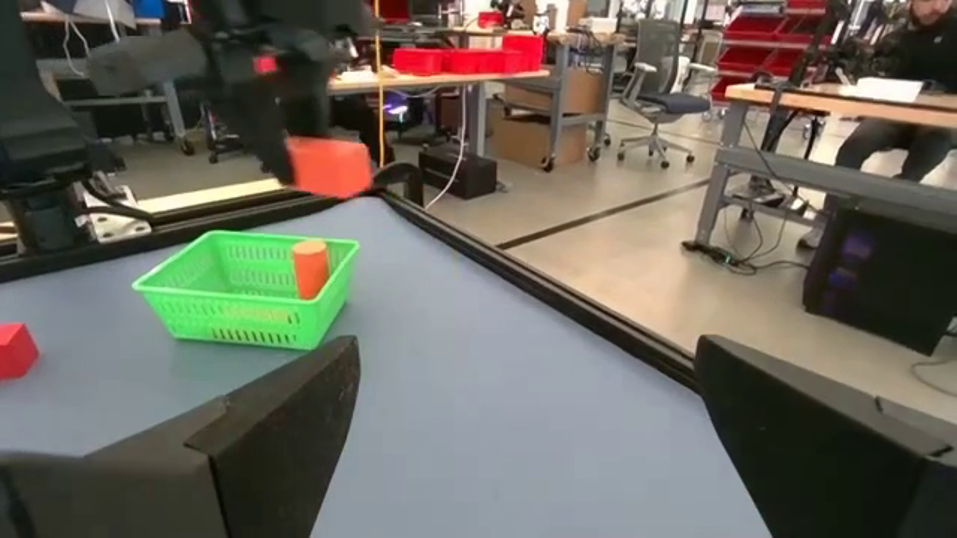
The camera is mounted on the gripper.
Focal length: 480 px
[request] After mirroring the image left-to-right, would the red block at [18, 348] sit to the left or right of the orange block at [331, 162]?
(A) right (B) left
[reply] A
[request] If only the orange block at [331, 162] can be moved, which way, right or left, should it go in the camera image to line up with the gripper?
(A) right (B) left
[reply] A
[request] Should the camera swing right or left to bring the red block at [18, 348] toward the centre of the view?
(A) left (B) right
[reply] A
